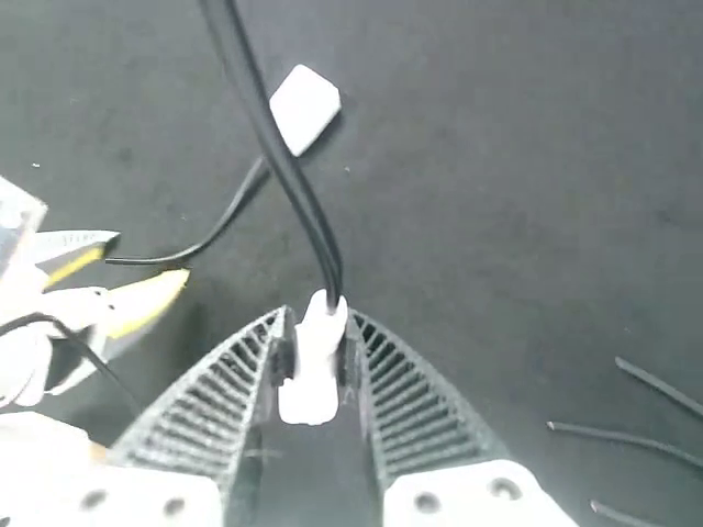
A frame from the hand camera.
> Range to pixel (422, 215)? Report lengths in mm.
About 307 mm.
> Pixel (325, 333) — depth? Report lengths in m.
About 0.124 m.
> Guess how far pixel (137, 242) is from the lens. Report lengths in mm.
About 326 mm.
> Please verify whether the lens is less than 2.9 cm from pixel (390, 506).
No.
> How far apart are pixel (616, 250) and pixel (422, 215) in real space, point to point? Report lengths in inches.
About 4.4 in.
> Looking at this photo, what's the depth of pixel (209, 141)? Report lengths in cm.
About 33.4 cm.
